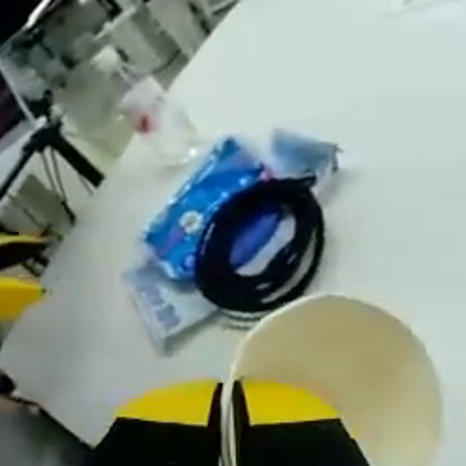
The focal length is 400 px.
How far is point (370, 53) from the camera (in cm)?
43.2
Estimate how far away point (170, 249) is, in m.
0.36
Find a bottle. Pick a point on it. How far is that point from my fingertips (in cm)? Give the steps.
Where the fingertips would meet: pixel (250, 352), depth: about 12.8 cm
Bottle: pixel (151, 110), depth: about 47.5 cm
Ahead = object depth - fingertip depth = 47.5 - 12.8 = 34.7 cm
Right of the fingertips: about -9.1 cm
Down from the fingertips: about -15.1 cm
Distance = sqrt(ahead^2 + right^2 + down^2) = sqrt(34.7^2 + (-9.1)^2 + (-15.1)^2) = 38.9 cm
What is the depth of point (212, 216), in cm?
34.0
